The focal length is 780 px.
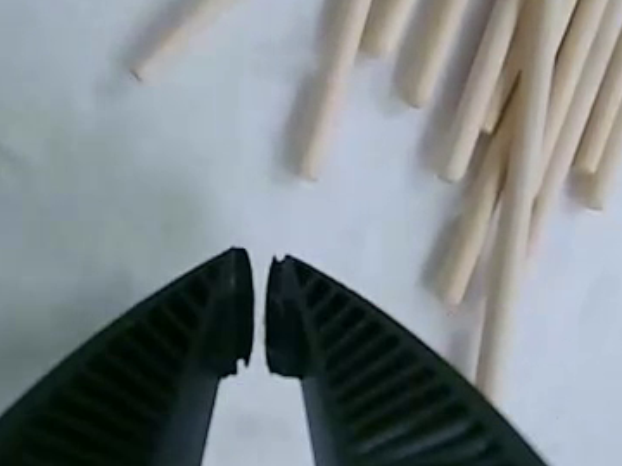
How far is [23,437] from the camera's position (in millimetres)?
93

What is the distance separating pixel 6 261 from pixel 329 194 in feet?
0.207

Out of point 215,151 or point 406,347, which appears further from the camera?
point 215,151

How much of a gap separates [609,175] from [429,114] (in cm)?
4.6

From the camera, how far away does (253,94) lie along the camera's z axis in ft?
0.503

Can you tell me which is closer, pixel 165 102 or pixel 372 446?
pixel 372 446

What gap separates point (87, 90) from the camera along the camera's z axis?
143mm

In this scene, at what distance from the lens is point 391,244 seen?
0.166 metres

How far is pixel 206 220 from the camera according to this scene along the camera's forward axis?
0.152m

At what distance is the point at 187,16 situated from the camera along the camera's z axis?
14.6 centimetres

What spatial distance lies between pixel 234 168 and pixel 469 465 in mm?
80

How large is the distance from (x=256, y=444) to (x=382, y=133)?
0.068 metres

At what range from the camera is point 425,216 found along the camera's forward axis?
0.168 meters

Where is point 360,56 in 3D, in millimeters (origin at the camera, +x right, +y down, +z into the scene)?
(10, -37, 161)

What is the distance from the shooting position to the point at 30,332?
0.141 metres

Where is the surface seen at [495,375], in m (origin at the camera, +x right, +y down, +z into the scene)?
(0.039, 0.030, 0.171)

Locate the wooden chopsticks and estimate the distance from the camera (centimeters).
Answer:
[524, 4], 16.9 centimeters
